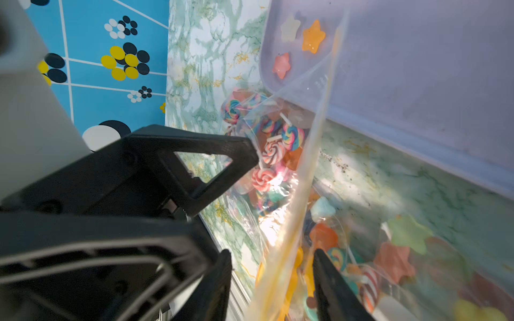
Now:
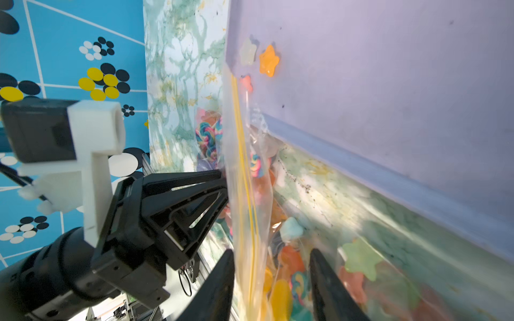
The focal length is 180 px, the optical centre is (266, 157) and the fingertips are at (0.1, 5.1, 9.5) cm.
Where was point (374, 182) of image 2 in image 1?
[430, 156]
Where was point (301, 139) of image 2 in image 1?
[344, 116]
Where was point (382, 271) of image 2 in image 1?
[433, 246]
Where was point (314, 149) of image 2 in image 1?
[359, 125]
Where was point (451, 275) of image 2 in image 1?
[504, 255]
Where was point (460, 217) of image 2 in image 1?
out of view
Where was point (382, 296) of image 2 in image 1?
[434, 269]
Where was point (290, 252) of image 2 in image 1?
[325, 229]
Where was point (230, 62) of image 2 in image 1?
[269, 39]
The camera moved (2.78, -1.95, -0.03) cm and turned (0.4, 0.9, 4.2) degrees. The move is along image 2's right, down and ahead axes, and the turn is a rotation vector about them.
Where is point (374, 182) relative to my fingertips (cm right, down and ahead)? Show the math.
Match in image 1: (430, 156)
Lens distortion: small
Corrected for the turn = (430, 156) rotated by (-0.4, -0.9, -4.2) degrees = (424, 146)
Parallax in x = 424 − 374 = 50 px
Pixels from centre = 424 − 266 = 158 px
Depth = (focal length × move right − pixels from centre × move ahead) ÷ parallax = (180 × 2.78 − 158 × (-0.03)) ÷ 50 = (500.4 − (-4.74)) ÷ 50 = 505.14 ÷ 50 = 10.1 cm
Right of the camera = (x − centre x) × depth ÷ focal length = (374 − 266) × 10.1 ÷ 180 = 6.1 cm
Down from the camera = (y − centre y) × depth ÷ focal length = (182 − 157) × 10.1 ÷ 180 = 1.4 cm
Offset = (right, down, depth) − fingertips = (6.1, 1.4, 10.1) − (0.1, 5.1, 9.5) = (6.0, -3.7, 0.6) cm
Is that point where the fingertips would close? no
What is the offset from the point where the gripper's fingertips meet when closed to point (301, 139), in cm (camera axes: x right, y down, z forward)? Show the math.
Match in image 1: (344, 116)
Lens distortion: small
Corrected for the turn = (344, 116) rotated by (-0.4, -0.9, -4.2) degrees = (337, 112)
Parallax in x = 337 − 301 = 36 px
Pixels from centre = 337 − 266 = 71 px
Depth = (focal length × move right − pixels from centre × move ahead) ÷ parallax = (180 × 2.78 − 71 × (-0.03)) ÷ 36 = (500.4 − (-2.13)) ÷ 36 = 502.53 ÷ 36 = 14.0 cm
Right of the camera = (x − centre x) × depth ÷ focal length = (301 − 266) × 14.0 ÷ 180 = 2.7 cm
Down from the camera = (y − centre y) × depth ÷ focal length = (139 − 157) × 14.0 ÷ 180 = -1.4 cm
Offset = (right, down, depth) − fingertips = (2.7, -1.4, 14.0) − (0.1, 5.1, 9.5) = (2.6, -6.5, 4.5) cm
Is that point where the fingertips would close? no
